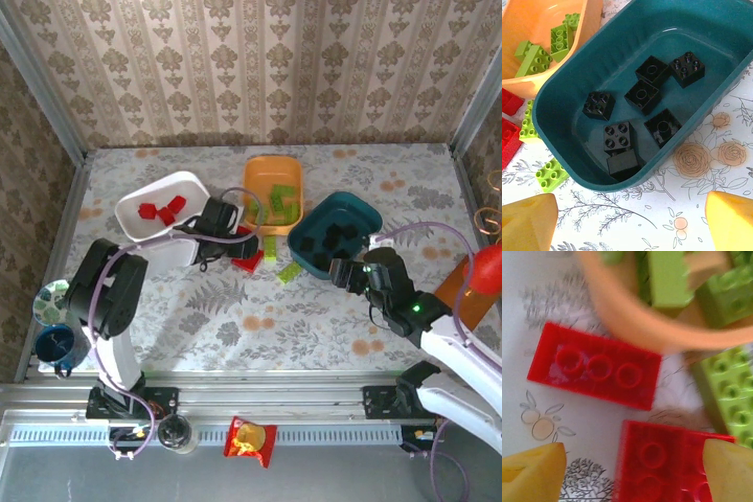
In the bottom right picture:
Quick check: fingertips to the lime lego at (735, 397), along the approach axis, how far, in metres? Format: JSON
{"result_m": 0.033}
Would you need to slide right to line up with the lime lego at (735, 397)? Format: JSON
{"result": true}
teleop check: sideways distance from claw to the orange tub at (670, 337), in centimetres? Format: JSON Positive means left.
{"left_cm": -1.2}
